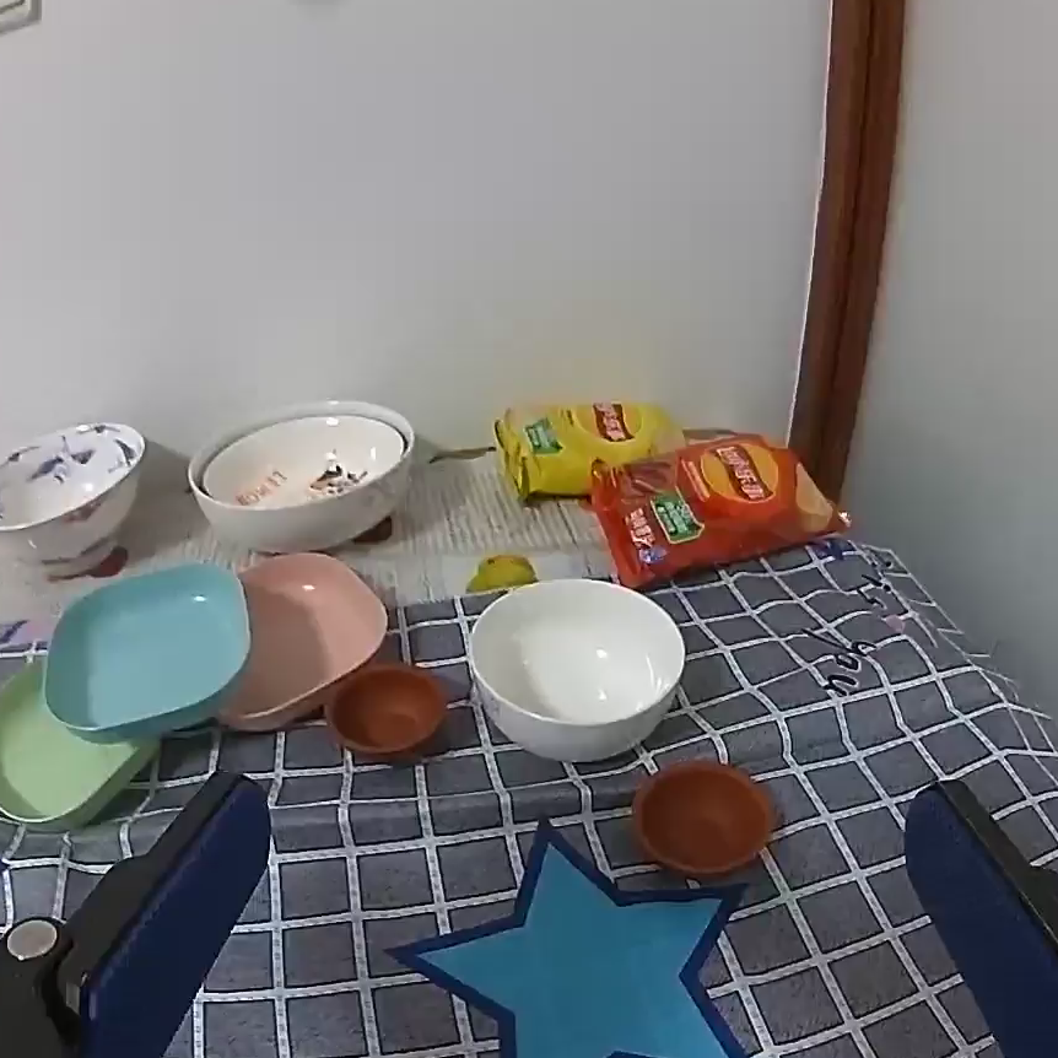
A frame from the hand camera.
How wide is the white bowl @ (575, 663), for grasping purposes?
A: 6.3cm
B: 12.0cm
B
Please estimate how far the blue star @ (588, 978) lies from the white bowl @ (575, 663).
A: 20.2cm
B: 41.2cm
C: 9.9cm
A
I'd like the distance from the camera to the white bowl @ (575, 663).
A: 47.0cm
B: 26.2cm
A
